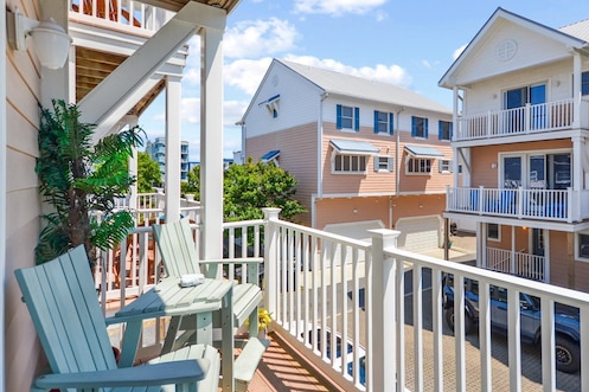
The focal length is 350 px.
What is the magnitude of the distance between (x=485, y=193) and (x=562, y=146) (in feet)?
7.11

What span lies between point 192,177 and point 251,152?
17.2 ft

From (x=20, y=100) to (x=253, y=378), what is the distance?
2.12m

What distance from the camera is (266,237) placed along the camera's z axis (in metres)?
3.30

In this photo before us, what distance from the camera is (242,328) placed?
123 inches

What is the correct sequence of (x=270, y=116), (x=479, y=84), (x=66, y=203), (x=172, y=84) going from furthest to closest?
(x=270, y=116) → (x=479, y=84) → (x=172, y=84) → (x=66, y=203)

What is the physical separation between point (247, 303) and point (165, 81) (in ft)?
12.5

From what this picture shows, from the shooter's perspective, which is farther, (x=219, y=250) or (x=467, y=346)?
(x=467, y=346)

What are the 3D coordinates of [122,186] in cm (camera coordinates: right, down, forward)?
(-103, -6, 217)

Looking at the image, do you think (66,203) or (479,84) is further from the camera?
(479,84)

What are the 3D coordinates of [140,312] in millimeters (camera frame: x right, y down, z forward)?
(-778, 586, 1860)

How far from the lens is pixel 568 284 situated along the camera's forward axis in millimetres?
8544

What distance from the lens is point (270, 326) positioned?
3.26m

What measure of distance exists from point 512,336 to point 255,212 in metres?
9.93

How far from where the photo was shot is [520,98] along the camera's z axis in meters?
9.24

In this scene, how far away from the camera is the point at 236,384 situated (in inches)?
91.2

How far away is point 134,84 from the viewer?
8.46 ft

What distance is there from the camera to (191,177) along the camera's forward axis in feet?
35.8

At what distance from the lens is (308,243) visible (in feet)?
9.27

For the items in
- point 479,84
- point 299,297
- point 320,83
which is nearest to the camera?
point 299,297

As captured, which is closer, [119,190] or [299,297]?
[119,190]

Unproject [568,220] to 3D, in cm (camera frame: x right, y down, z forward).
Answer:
(636, 57, 780)

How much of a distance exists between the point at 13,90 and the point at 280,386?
2.25 m
